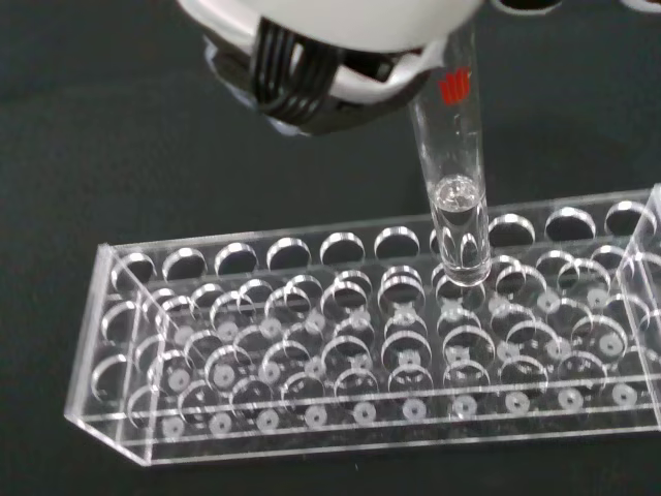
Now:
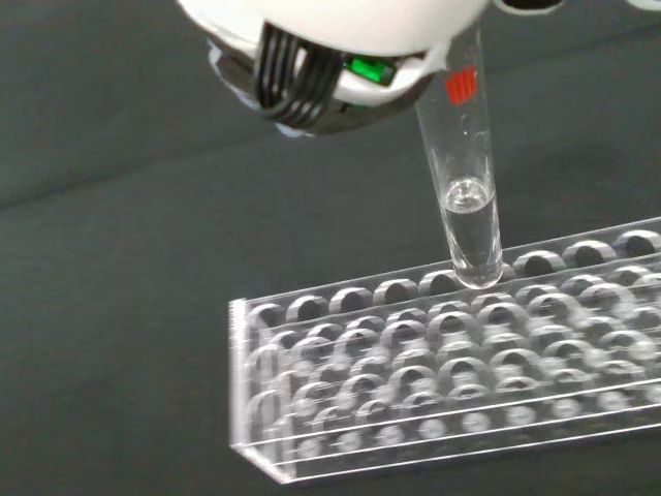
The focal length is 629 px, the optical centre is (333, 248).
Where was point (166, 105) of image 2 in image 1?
[83, 27]
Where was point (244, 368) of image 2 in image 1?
[102, 326]
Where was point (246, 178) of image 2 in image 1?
[159, 115]
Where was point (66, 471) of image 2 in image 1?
out of view
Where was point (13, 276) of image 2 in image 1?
out of view
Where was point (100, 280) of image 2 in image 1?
out of view
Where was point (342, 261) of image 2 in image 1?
[251, 219]
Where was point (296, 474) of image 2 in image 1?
[161, 453]
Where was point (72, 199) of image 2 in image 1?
out of view
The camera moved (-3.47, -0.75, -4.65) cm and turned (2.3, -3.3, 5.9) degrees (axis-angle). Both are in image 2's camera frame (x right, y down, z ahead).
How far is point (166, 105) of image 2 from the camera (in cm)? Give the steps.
In image 1: (83, 27)
Lens distortion: small
Corrected for the turn = (83, 27) rotated by (-2.3, 3.3, -5.9) degrees = (108, 83)
Parallax in x = 108 − 166 = -58 px
Pixels from centre = 108 − 333 = -225 px
Depth = (focal length × move right − pixels from centre × move ahead) ÷ parallax = (629 × (-3.47) − (-225) × (-4.65)) ÷ (-58) = (-2182.63 − 1046.25) ÷ (-58) = -3228.88 ÷ (-58) = 55.7 cm
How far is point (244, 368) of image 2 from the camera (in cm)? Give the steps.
In image 1: (102, 326)
Lens distortion: small
Corrected for the turn = (102, 326) rotated by (-2.3, 3.3, -5.9) degrees = (151, 371)
Parallax in x = 151 − 244 = -93 px
Pixels from centre = 151 − 333 = -182 px
Depth = (focal length × move right − pixels from centre × move ahead) ÷ parallax = (629 × (-3.47) − (-182) × (-4.65)) ÷ (-93) = (-2182.63 − 846.3) ÷ (-93) = -3028.93 ÷ (-93) = 32.6 cm
